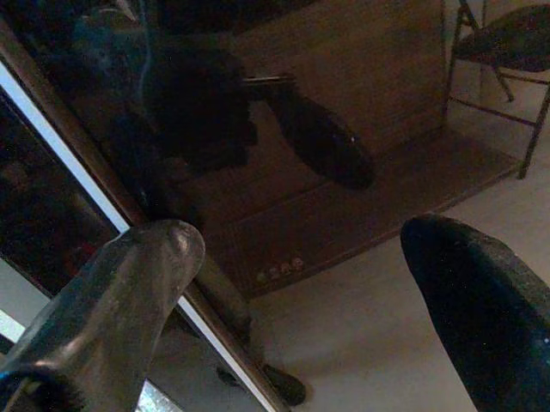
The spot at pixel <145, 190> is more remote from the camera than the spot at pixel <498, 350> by 37mm.
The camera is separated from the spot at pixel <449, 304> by 80mm.
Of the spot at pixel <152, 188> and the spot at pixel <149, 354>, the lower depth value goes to the spot at pixel <149, 354>.
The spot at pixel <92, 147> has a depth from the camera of 90mm.
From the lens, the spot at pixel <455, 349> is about 78mm away.
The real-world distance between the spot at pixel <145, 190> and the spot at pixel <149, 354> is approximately 49mm.
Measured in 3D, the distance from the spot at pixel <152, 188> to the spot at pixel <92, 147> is 20mm.
